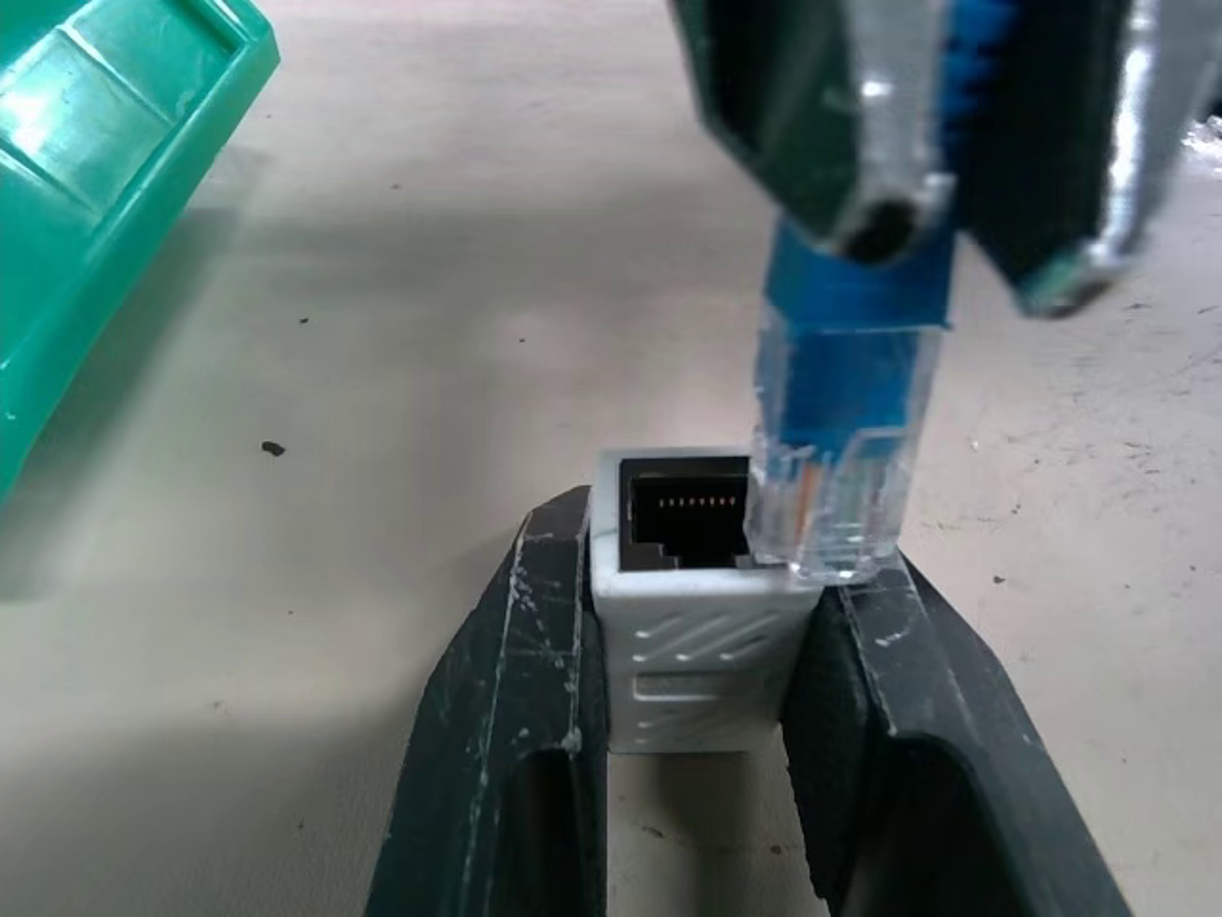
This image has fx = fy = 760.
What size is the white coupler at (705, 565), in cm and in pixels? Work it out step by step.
Actual size ~ 3.4 cm
Opposite edges: (705, 449), (705, 751)
Size in the image = 751 - 449 = 302 px
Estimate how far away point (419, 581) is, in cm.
10.2
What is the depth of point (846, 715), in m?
0.06
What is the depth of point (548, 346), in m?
0.14
